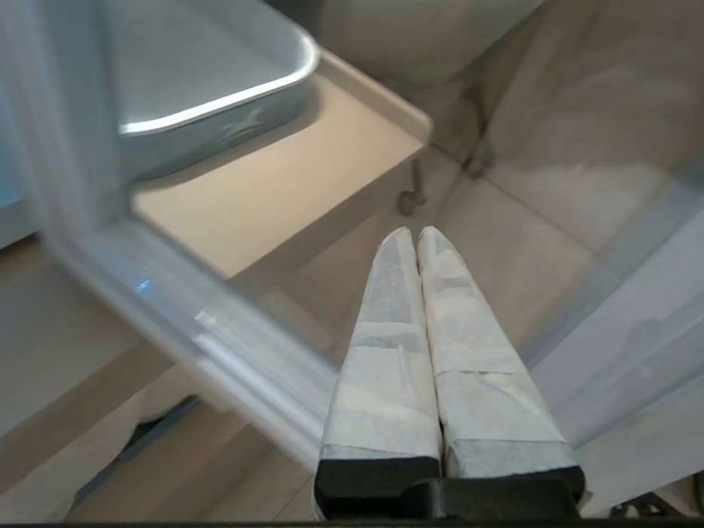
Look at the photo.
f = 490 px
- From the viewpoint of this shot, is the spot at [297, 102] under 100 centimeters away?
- yes
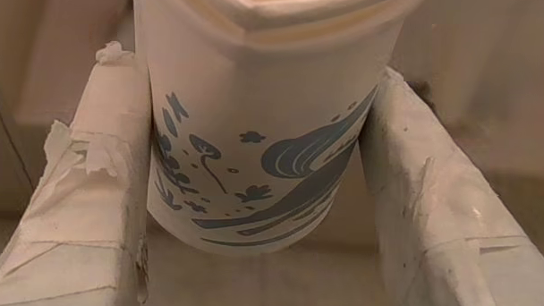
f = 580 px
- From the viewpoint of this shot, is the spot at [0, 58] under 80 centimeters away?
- yes
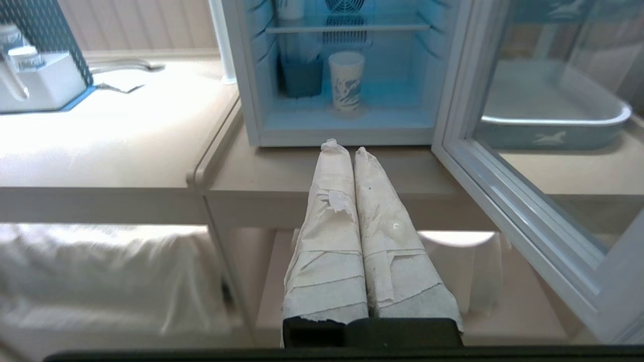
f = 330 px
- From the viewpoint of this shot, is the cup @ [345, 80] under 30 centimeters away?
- no
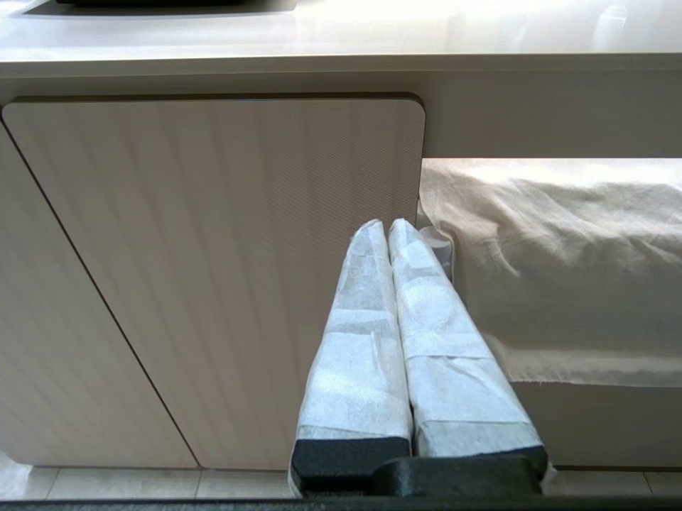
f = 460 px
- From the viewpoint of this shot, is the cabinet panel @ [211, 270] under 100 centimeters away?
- yes
